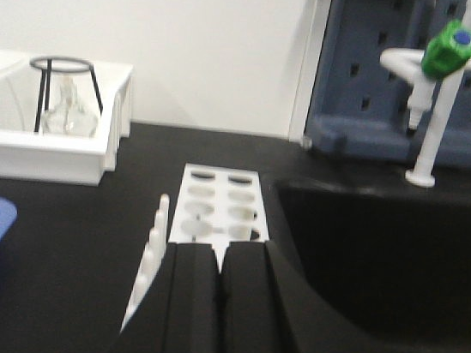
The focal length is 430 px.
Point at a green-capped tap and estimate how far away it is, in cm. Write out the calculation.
Position in the image: (455, 44)
Edges: (435, 38), (463, 65)
Apparent size = sqrt((463 - 435)**2 + (65 - 38)**2) = 39 px
Real size ~ 3.7 cm
Depth = focal length * real size / apparent size = 430 * 3.7 / 39 = 40.8 cm
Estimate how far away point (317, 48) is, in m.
0.733
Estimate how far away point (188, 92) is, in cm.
77.1
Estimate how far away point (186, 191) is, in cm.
34.7
